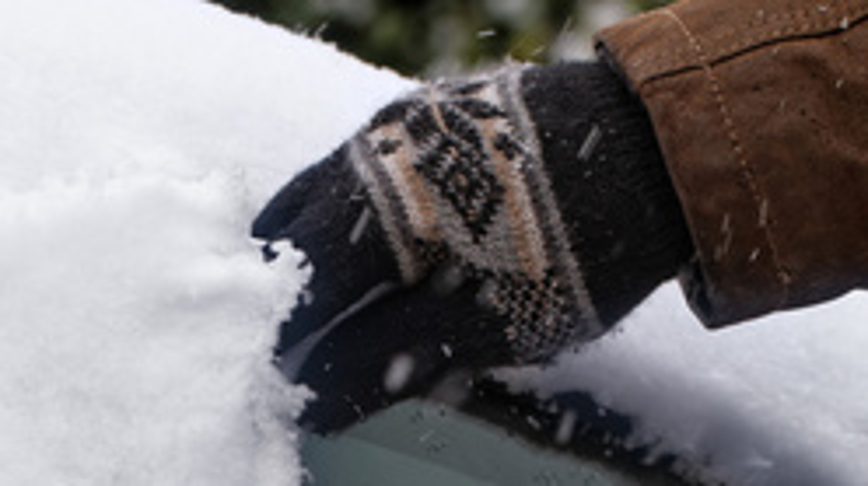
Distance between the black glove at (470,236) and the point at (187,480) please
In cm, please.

14.2 cm.

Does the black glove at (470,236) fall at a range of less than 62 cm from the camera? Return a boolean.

False

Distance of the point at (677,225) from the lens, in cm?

89.0 cm.

